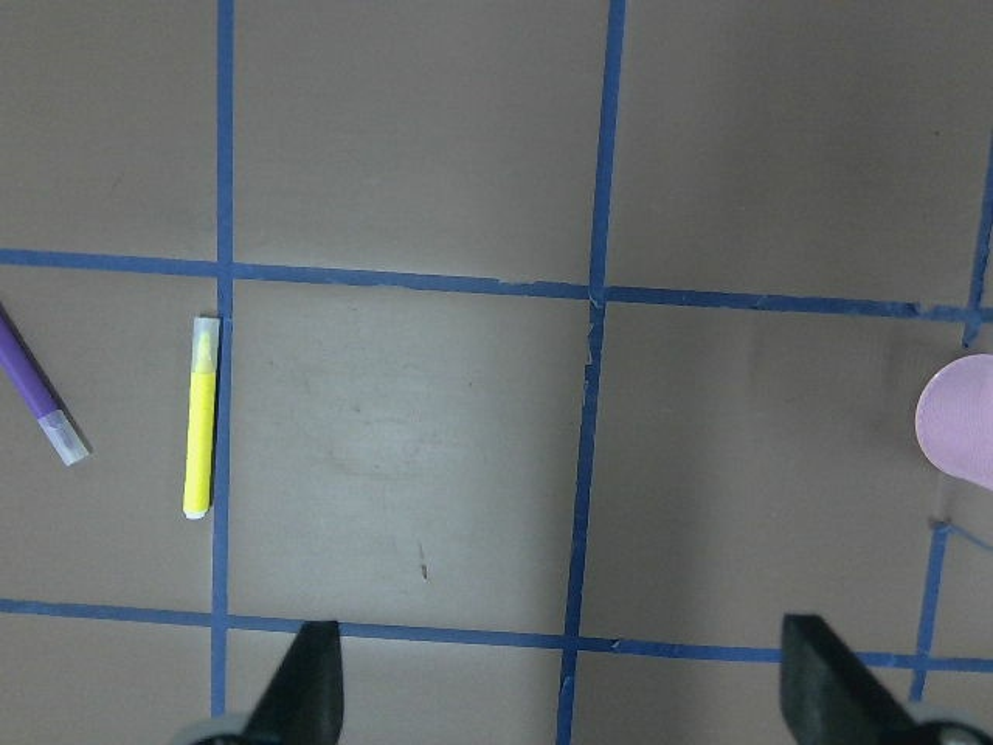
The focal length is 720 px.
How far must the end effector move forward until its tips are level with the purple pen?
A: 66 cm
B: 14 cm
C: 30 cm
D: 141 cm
C
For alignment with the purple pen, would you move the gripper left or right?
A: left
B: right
A
